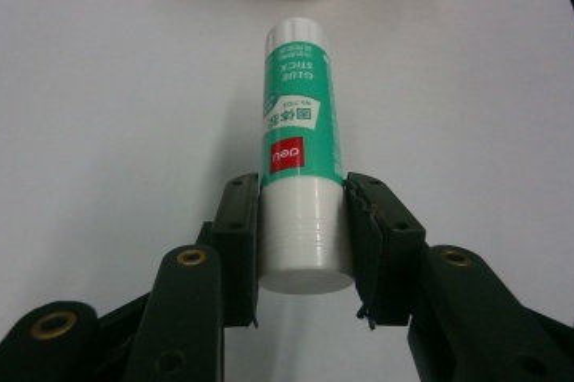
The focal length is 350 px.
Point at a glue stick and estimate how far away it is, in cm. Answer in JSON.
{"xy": [303, 242], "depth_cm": 7.5}
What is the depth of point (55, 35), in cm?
21.1
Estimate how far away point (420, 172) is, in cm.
18.1
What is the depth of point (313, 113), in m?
0.093
